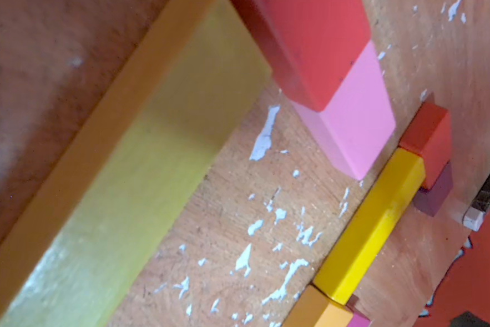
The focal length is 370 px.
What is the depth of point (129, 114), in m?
0.08
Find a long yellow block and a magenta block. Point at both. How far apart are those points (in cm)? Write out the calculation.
Long yellow block: pixel (41, 302), depth: about 7.7 cm
Magenta block: pixel (352, 128), depth: about 13.6 cm
Offset across the image: about 9.6 cm
Depth offset = 13.6 - 7.7 = 5.9 cm
Straight-line distance = sqrt(offset across the image^2 + depth offset^2) = sqrt(9.6^2 + 5.9^2) = 11.3 cm
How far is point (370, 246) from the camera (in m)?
0.21
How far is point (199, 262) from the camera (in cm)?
13.3
